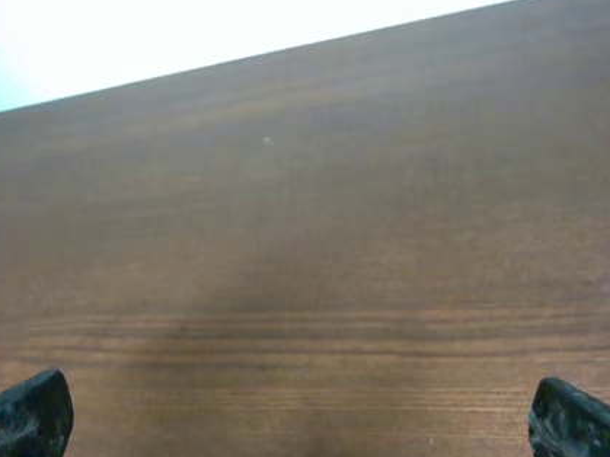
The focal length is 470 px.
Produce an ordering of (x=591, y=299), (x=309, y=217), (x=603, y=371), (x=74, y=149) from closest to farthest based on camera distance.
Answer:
(x=603, y=371), (x=591, y=299), (x=309, y=217), (x=74, y=149)

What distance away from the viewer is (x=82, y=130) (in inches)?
22.15

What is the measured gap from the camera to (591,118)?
0.335 meters

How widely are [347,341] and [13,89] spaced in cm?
64.0

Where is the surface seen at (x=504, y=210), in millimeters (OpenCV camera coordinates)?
(124, -11, 293)

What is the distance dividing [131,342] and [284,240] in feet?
0.387

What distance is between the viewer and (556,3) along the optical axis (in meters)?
0.479

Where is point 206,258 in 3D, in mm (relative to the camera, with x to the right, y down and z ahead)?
(-70, 21, 335)

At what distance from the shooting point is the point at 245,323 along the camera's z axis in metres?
0.282

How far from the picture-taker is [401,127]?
0.390m

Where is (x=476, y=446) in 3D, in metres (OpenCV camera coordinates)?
(0.073, 0.093, 0.200)

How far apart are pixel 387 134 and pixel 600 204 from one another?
0.543ft

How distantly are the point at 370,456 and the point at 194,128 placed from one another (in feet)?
1.219

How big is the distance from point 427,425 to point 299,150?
0.835ft

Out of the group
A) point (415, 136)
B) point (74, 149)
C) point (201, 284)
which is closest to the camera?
point (201, 284)

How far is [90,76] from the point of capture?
62.7 centimetres

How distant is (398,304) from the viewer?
263mm

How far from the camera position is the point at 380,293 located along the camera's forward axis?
0.272 m

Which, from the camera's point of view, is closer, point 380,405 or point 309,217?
point 380,405

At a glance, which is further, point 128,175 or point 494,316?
point 128,175

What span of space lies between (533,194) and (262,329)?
0.188m

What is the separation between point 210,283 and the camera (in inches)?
12.40

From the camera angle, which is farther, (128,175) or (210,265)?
(128,175)
